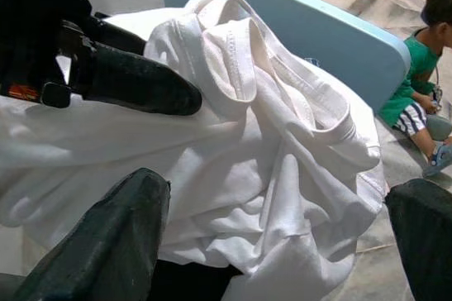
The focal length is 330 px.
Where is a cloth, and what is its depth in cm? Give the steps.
Position in the image: (411, 121)
Opposite edges: (405, 133), (421, 106)
Size in the image = √((421 - 405)² + (133 - 106)²) = 31 px
Physical size ≈ 9.5 cm
Distance from the camera = focal length × physical size / size in the image = 330 × 9.5 / 31 = 101.1 cm
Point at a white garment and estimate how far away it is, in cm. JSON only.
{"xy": [273, 171], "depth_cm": 24.3}
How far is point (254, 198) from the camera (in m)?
0.245
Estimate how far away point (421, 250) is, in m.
0.082
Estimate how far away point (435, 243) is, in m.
0.076
